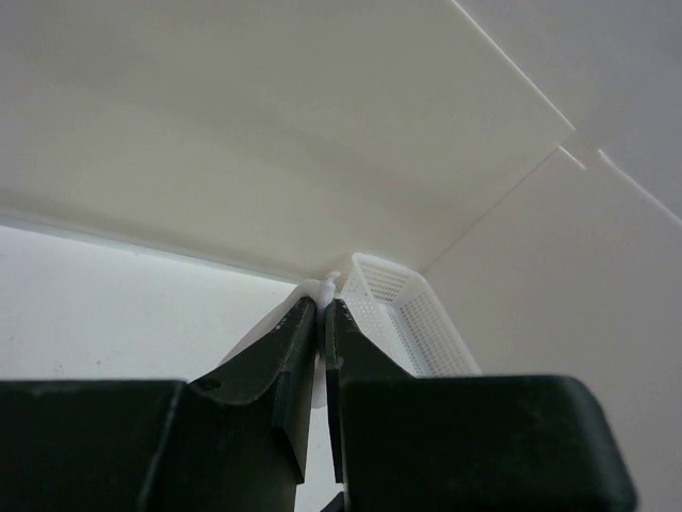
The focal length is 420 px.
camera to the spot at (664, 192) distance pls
110 cm.
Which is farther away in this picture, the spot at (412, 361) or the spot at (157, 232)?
The spot at (412, 361).
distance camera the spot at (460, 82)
64 cm.
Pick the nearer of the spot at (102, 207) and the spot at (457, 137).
The spot at (102, 207).
